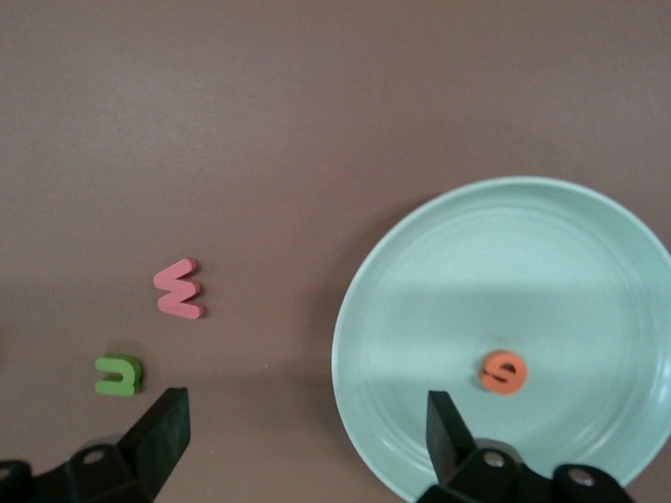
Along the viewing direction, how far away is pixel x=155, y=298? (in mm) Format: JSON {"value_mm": 245}
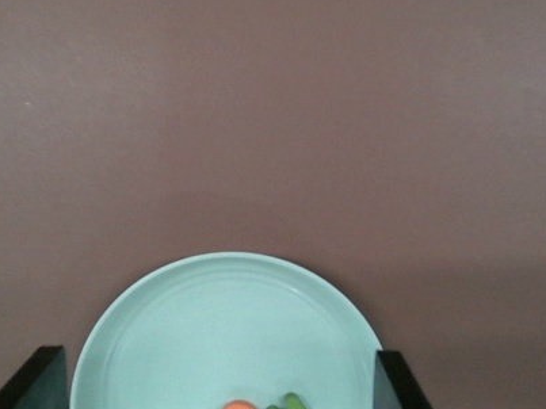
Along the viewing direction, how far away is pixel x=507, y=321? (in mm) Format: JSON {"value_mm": 344}
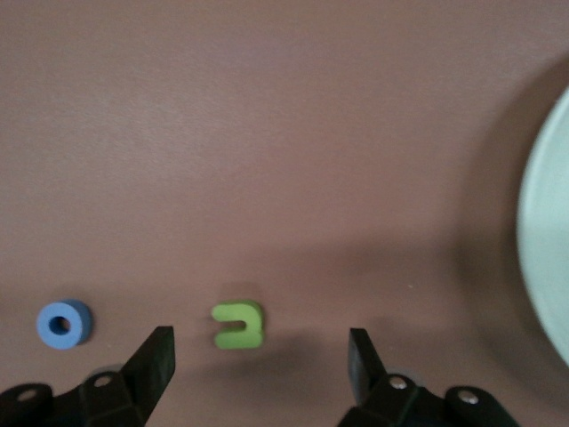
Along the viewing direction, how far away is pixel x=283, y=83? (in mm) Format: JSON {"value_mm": 173}
